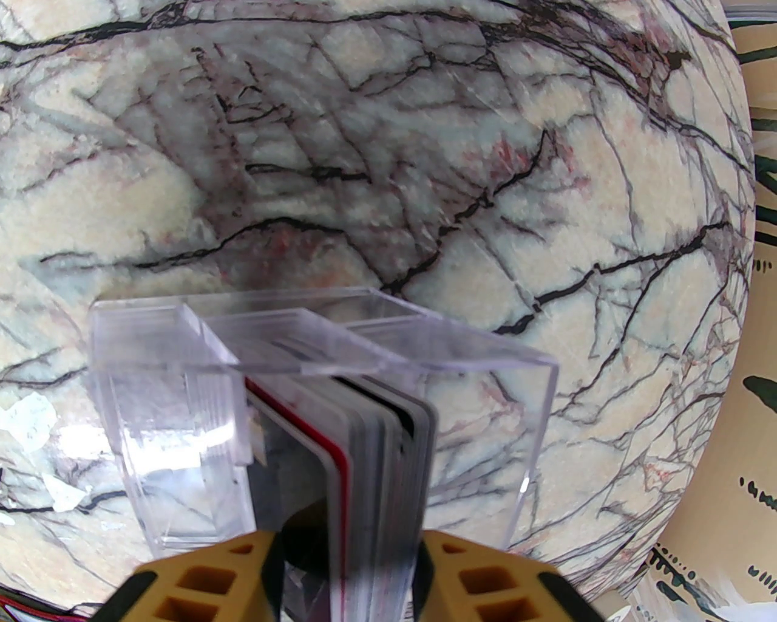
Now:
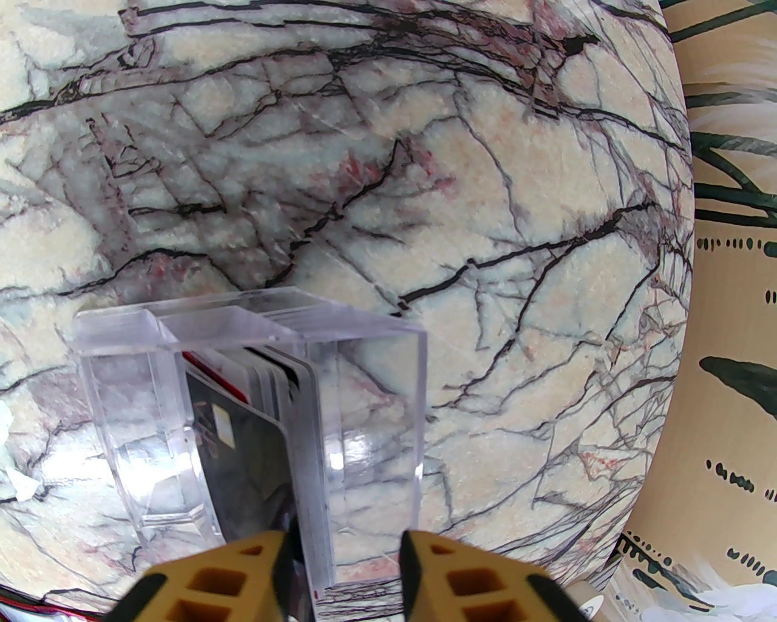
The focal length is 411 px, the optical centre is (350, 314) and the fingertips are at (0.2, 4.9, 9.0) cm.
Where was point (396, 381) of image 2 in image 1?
[520, 388]
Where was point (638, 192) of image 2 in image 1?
[718, 210]
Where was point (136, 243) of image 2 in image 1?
[254, 208]
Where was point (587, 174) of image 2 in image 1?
[685, 189]
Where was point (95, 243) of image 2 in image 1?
[195, 203]
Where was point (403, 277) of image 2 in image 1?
[541, 277]
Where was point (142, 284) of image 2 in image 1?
[256, 260]
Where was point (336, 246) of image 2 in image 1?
[484, 236]
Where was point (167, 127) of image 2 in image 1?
[302, 71]
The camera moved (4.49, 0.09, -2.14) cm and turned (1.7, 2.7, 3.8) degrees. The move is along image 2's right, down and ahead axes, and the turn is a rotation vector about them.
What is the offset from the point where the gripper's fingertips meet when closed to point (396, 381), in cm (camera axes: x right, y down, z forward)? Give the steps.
Same point in image 1: (520, 388)
Lens distortion: too large to triangulate
Depth by eye ~ 18.5 cm
Right of the camera = (x - centre x) * depth / focal length = (396 - 350) * 18.5 / 411 = 2.1 cm
Down from the camera = (y - centre y) * depth / focal length = (381 - 314) * 18.5 / 411 = 3.0 cm
Offset = (right, down, depth) - fingertips = (2.1, 3.0, 18.5) - (0.2, 4.9, 9.0) = (1.9, -1.9, 9.5) cm
Between the fingers? no
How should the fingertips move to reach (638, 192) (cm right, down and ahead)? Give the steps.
Same point in image 1: (718, 210)
Lens distortion: too large to triangulate
Depth by eye ~ 21.7 cm
Right of the camera ~ 19.9 cm
Down from the camera ~ -8.4 cm
Offset = (right, down, depth) - fingertips = (19.9, -8.4, 21.7) - (0.2, 4.9, 9.0) = (19.7, -13.3, 12.7) cm
Between the fingers? no
